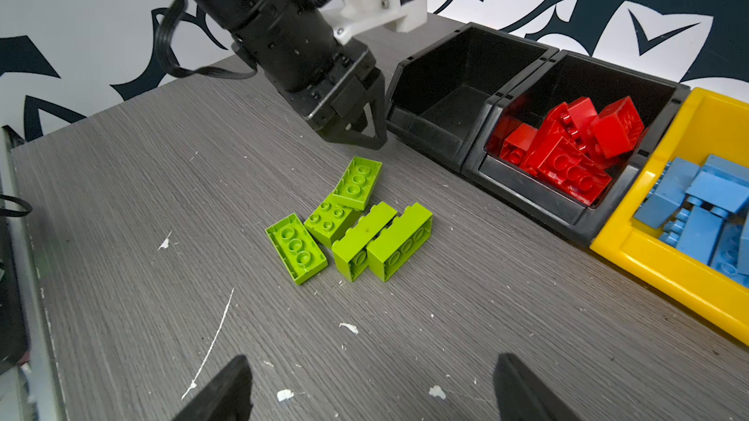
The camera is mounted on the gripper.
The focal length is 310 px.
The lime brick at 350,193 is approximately 33 millimetres in width.
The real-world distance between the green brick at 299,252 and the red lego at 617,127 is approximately 285 millimetres.
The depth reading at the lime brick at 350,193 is 292 millimetres.
